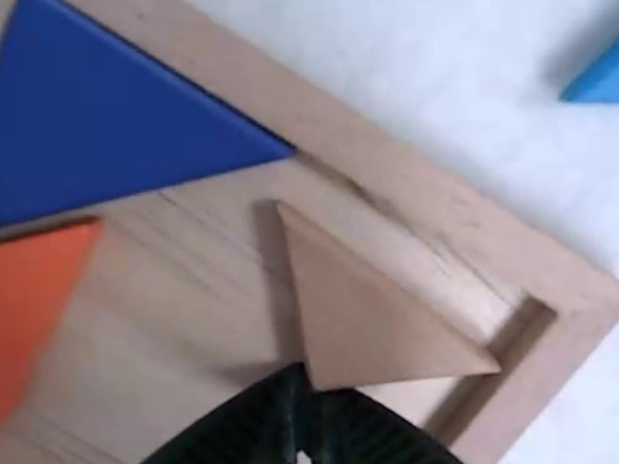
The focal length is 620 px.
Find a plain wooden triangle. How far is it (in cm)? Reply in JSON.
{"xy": [367, 314], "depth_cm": 11.6}
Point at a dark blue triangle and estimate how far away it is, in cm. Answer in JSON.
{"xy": [79, 114], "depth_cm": 10.3}
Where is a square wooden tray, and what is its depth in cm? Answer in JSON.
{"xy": [436, 204], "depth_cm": 10.5}
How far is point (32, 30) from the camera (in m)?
0.099
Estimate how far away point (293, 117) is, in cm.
10.0
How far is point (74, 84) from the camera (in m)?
0.101
